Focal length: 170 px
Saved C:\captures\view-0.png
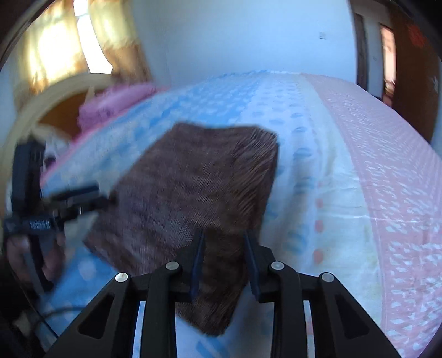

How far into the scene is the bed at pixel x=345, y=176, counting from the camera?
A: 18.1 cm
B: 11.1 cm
A
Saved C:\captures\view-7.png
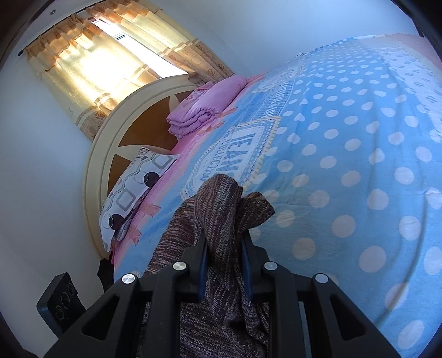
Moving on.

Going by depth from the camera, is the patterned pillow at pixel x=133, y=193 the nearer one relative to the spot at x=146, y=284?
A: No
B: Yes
A
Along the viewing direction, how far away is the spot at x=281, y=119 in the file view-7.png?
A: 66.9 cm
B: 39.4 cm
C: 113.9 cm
B
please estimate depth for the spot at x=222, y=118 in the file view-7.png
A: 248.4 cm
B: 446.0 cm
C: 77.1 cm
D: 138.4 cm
C
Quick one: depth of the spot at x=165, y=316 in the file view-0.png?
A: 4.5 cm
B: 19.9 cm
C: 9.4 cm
A
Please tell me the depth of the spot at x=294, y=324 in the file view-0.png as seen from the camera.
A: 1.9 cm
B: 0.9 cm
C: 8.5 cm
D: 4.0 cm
D
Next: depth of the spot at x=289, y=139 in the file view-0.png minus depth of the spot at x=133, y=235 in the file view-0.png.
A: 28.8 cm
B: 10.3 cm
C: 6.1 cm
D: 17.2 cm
B
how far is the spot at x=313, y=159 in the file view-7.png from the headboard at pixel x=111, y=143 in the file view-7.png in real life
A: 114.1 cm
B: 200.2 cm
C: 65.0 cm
A
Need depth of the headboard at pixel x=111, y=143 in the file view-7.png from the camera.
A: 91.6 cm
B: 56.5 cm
A
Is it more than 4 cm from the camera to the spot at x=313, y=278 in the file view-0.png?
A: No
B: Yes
B
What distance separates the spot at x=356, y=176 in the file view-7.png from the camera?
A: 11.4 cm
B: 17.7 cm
B
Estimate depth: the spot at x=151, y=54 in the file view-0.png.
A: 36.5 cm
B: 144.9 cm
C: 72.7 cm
B
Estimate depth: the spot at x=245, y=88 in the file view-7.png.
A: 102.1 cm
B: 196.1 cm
A
